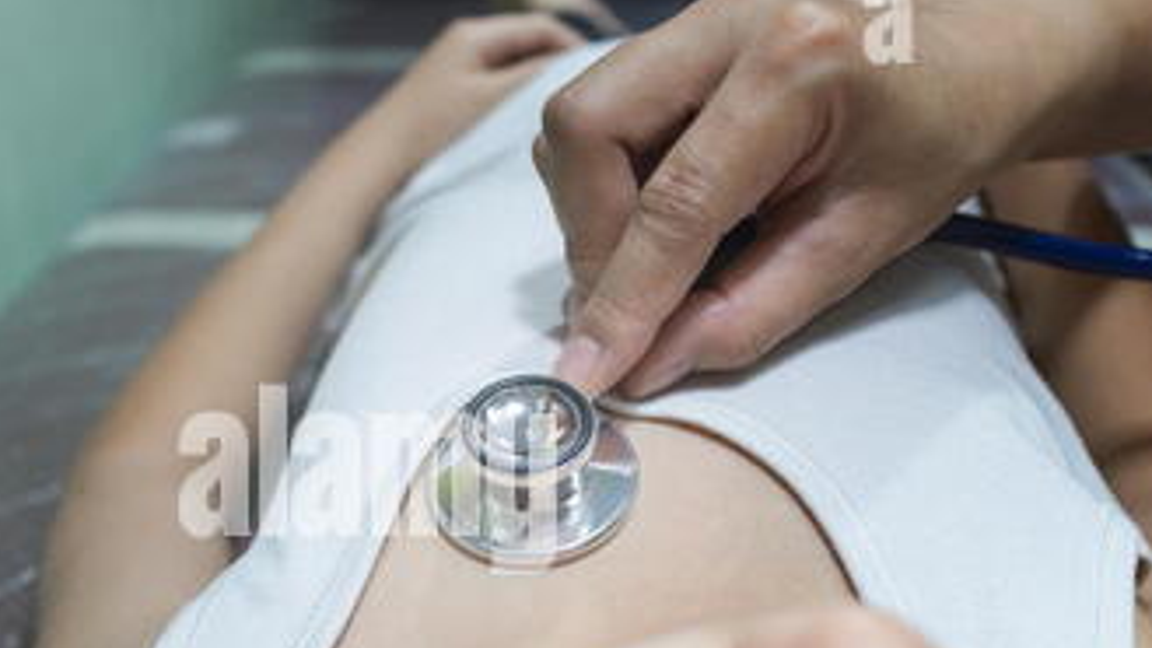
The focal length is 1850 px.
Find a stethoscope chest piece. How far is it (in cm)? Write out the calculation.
Location: (530, 474)
Edges: (428, 488), (635, 464)
Size in pixels = sqrt((635 - 428)^2 + (488 - 464)^2) = 208 px
True size: about 4.5 cm
Depth = focal length * true size / size in pixels = 1850 * 4.5 / 208 = 40.0 cm
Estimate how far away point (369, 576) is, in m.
0.402
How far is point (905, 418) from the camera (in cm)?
41.8
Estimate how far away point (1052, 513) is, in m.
0.411
